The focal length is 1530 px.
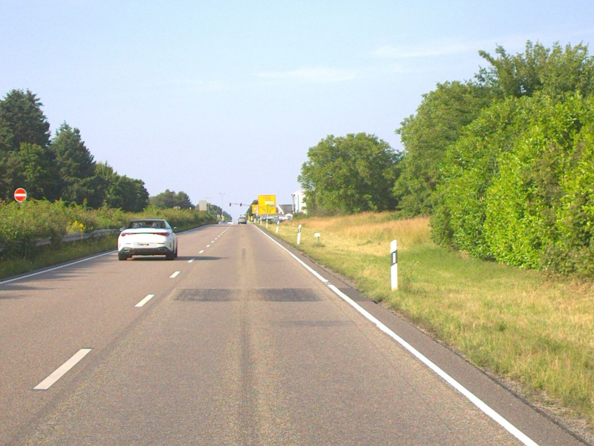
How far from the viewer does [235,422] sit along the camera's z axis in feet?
37.0

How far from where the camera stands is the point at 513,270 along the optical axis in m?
38.8

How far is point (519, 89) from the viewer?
5244cm

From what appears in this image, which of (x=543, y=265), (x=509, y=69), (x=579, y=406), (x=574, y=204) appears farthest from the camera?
(x=509, y=69)

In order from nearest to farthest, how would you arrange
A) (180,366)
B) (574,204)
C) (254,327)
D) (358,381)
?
(358,381) → (180,366) → (254,327) → (574,204)

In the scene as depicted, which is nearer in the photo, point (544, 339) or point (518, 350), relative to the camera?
point (518, 350)

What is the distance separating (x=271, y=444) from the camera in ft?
33.6

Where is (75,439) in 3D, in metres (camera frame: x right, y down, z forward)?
(-1.52, 1.47, 10.40)

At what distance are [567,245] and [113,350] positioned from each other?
19.6m

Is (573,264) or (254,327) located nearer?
(254,327)

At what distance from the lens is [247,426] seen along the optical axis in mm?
11043

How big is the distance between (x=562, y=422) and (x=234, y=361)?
4773 millimetres

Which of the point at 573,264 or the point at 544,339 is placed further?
the point at 573,264

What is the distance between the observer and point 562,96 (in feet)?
144

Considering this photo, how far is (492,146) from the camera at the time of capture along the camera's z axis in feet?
144

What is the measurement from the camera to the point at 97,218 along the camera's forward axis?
206 feet

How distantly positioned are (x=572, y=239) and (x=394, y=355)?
1869 centimetres

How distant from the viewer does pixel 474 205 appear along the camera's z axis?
1732 inches

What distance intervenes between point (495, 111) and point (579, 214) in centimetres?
1196

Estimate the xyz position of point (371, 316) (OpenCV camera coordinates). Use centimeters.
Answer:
(112, 139, 2292)

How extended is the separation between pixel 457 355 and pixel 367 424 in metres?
5.76

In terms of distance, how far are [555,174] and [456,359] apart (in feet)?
63.7

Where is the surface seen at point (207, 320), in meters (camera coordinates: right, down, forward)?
(-1.29, 1.39, 22.00)
